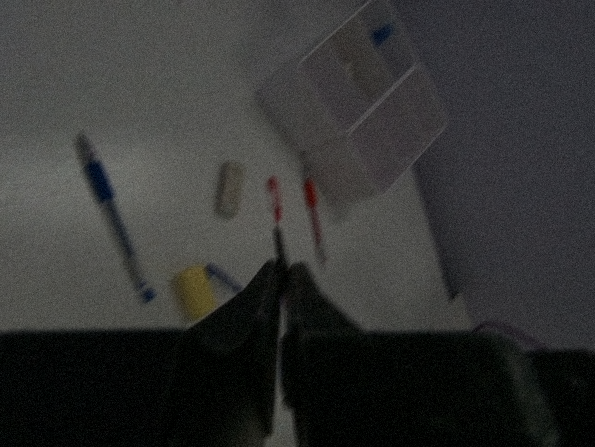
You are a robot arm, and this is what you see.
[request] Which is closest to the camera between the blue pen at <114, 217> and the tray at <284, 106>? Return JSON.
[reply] {"value": "blue pen"}
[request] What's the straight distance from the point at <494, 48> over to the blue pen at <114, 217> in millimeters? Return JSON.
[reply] {"value_mm": 681}
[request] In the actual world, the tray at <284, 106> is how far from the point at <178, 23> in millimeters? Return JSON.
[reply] {"value_mm": 135}
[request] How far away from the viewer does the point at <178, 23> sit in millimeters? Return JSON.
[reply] {"value_mm": 361}
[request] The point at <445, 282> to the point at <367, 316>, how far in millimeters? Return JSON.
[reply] {"value_mm": 354}
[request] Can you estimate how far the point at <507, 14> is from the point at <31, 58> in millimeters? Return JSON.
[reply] {"value_mm": 699}
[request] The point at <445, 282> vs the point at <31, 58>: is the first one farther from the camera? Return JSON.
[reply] {"value": true}
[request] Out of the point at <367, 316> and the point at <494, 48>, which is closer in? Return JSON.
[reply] {"value": "point at <367, 316>"}
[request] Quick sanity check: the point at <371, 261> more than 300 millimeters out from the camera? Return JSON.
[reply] {"value": true}
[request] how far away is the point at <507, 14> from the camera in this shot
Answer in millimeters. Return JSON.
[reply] {"value_mm": 617}
